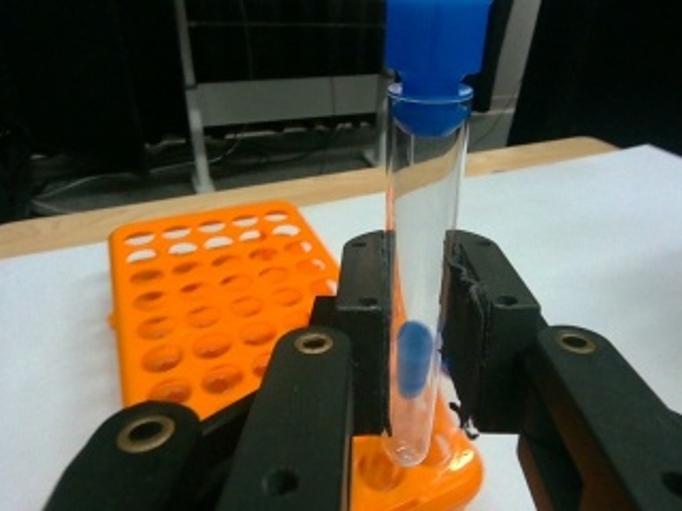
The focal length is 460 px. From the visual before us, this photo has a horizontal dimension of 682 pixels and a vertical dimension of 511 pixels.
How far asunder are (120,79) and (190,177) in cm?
50.9

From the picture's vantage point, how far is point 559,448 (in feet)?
0.218

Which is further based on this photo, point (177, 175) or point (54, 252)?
point (177, 175)

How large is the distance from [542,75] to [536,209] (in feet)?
3.835

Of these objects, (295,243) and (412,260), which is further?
(295,243)

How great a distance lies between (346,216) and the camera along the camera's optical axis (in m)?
0.433

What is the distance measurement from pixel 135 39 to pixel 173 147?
47.6 centimetres

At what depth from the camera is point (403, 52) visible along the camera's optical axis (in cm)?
6.1

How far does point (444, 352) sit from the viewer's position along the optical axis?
0.301ft

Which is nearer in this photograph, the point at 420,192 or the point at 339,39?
the point at 420,192

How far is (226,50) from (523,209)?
5.408 feet

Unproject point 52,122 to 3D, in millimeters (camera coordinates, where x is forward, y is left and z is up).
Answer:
(1678, 1003, 465)

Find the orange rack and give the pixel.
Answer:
(220, 309)

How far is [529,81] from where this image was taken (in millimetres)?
1475

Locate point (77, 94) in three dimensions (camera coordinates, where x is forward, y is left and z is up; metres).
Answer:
(1.559, 0.852, 0.523)

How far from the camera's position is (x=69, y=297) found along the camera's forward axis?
12.87 inches

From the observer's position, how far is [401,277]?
0.261ft

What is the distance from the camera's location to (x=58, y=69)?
1530mm
